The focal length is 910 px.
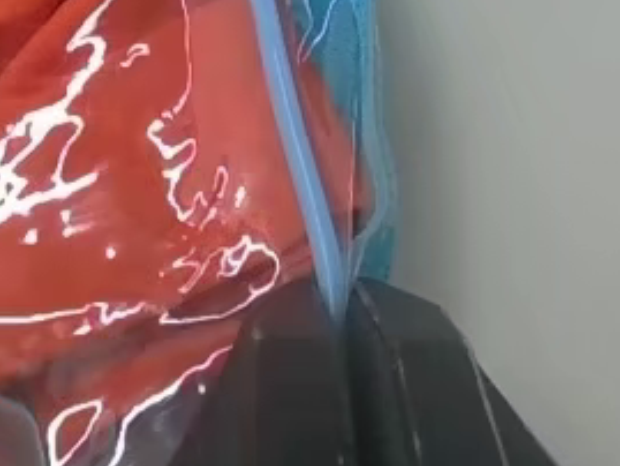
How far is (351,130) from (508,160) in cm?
3.4

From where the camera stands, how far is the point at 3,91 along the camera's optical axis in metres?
0.124

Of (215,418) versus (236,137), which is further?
(236,137)

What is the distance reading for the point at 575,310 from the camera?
0.417 feet

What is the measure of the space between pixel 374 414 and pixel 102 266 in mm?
51

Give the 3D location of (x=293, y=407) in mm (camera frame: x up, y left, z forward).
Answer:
(-13, 1, 68)

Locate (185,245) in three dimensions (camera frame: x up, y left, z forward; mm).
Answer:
(-2, 15, 111)

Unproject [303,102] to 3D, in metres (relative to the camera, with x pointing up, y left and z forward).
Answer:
(0.016, 0.001, 0.109)

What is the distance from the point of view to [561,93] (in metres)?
0.138

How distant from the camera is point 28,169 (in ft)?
0.390

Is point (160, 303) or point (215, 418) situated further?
point (160, 303)

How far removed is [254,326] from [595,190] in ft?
0.234

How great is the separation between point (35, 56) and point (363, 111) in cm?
4.7

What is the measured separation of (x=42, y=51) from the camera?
12.5 cm

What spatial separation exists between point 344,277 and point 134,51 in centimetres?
5.1

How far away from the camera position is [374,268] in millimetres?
102

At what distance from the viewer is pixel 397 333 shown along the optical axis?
0.078 meters

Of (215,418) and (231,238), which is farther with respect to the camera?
(231,238)

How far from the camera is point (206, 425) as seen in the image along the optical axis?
0.069 meters

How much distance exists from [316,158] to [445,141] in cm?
3.7

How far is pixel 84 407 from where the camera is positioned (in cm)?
10.8
